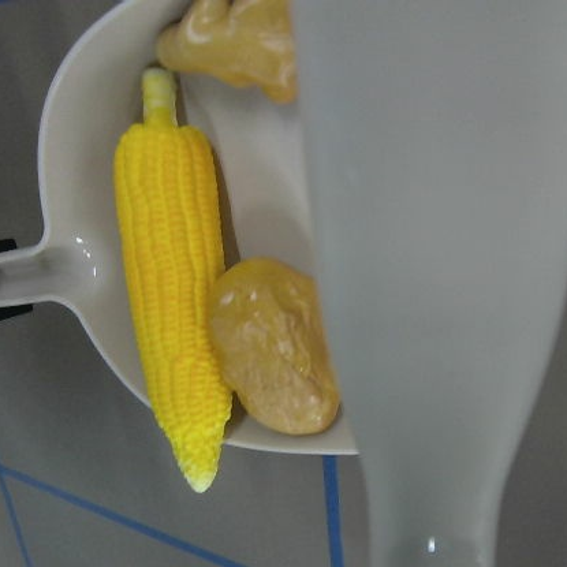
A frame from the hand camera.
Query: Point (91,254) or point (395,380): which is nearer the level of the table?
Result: point (91,254)
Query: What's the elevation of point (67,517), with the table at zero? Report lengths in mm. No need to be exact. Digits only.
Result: 0
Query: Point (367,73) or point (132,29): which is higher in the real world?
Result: point (367,73)
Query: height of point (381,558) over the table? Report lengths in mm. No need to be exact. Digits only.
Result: 179
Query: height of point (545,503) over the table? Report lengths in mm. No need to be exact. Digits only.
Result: 0
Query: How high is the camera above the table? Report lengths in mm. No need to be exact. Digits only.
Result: 263
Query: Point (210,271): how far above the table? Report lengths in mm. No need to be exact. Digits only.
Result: 45
